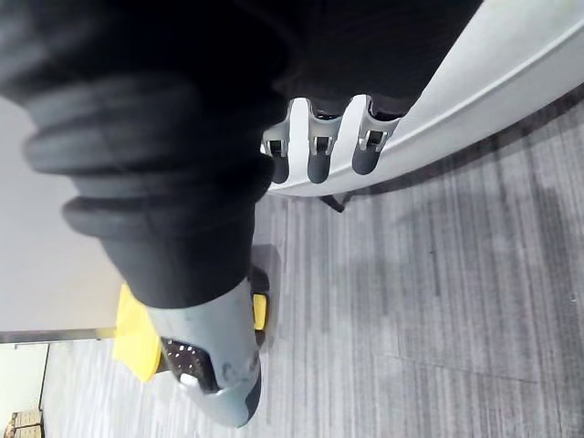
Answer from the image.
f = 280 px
### I need to know: is pixel (292, 369) nearer the camera than pixel (547, 365) is?
nope

### I need to know: is pixel (259, 227) nearer the camera than pixel (543, 88) is?
nope

### I need to know: is pixel (474, 377) nearer the camera than pixel (332, 355) is?
yep

### How far is pixel (465, 159) from where the picture was taken (centimeters)?
about 58.9 cm

### how far is it pixel (292, 369) to pixel (547, 365)
Use centimeters.
about 61.1 cm

